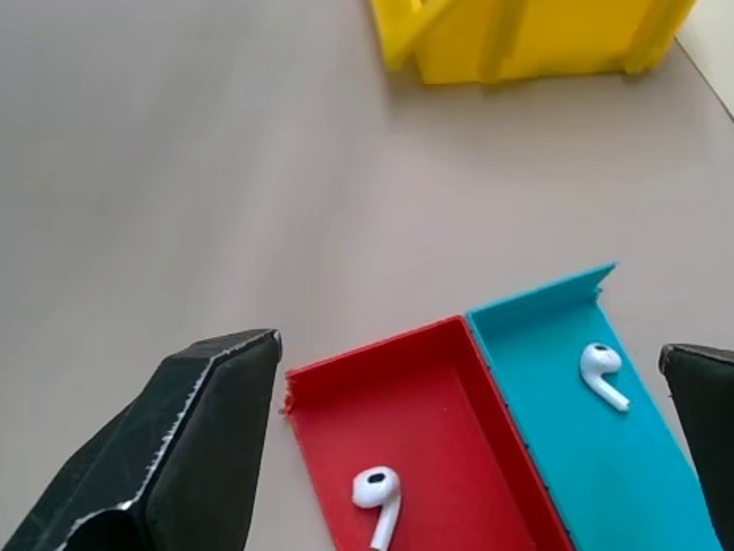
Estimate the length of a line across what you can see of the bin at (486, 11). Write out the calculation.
Physical span ~ 16.9 cm
Edges: (372, 11), (688, 11)
Span in pixels = 688 - 372 = 316 px
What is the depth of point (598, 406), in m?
0.271
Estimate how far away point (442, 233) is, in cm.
30.4
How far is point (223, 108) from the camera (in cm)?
32.0
